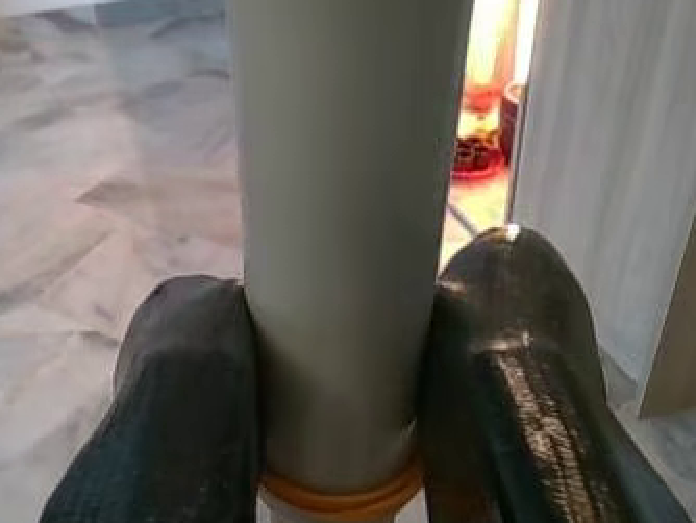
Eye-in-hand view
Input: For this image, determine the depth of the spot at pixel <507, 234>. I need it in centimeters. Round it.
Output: The depth is 11 cm.
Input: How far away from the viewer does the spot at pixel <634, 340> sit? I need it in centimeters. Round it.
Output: About 114 cm.
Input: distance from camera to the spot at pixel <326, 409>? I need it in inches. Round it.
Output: 4 in from the camera.
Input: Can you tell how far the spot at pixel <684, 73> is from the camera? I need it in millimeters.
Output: The camera is 953 mm from the spot at pixel <684, 73>.
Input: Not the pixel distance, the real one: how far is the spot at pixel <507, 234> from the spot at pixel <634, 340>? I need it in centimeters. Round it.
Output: About 109 cm, straight-line.
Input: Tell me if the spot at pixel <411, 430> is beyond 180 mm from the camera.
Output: no
